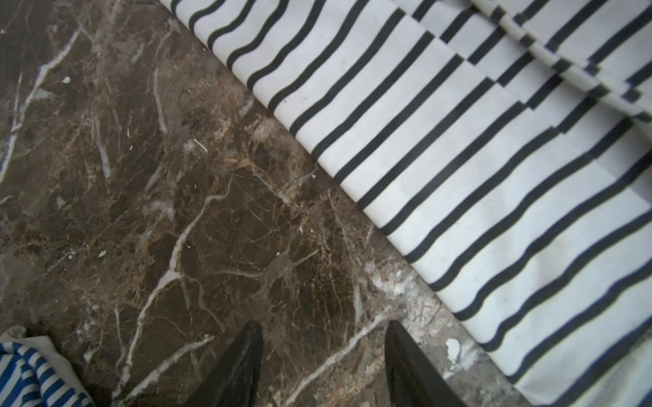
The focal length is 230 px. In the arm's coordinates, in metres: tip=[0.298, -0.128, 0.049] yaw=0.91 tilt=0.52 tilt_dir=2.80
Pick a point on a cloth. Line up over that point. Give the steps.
Cloth: pixel (478, 144)
Spot straight below the gripper: (335, 296)
Gap right in the picture: about 0.078 m
Gap up in the picture: about 0.079 m
Picture right, in the arm's axes = (cos(yaw), sin(yaw)) = (cos(0.91), sin(0.91)) = (0.614, 0.790)
Picture up, in the arm's axes = (-sin(yaw), cos(yaw)) = (-0.790, 0.614)
Move = gap right * picture right + gap up * picture up = 0.078 * (0.614, 0.790) + 0.079 * (-0.790, 0.614) = (-0.015, 0.110) m
Target = tip + move = (0.298, -0.128) + (-0.015, 0.110) = (0.283, -0.018) m
Length of the move = sqrt((-0.015)^2 + 0.110^2) = 0.111 m
Lined up to begin with (within 0.02 m)? 0.111 >= 0.02, so no
